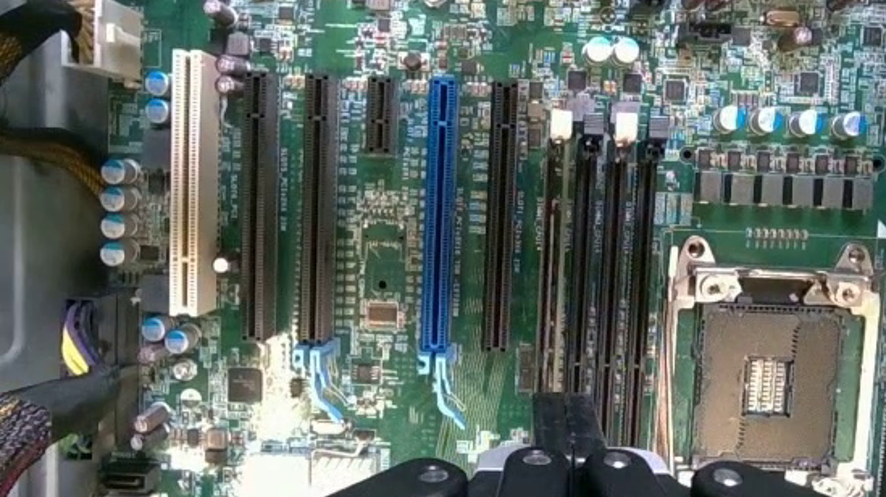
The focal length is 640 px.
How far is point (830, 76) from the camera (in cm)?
21.5
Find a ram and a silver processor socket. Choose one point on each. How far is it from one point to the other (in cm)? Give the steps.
Ram: at (554, 276), depth ~ 21.6 cm
Silver processor socket: at (775, 362), depth ~ 22.0 cm
Difference across the image ~ 8.3 cm
Depth difference = 22.0 - 21.6 = 0.4 cm
Distance = sqrt(difference across the image**2 + depth difference**2) = sqrt(8.3**2 + 0.4**2) = 8.3 cm
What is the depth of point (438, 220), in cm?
21.1
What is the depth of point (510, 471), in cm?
10.8
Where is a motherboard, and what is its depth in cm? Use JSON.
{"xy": [368, 271], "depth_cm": 21.8}
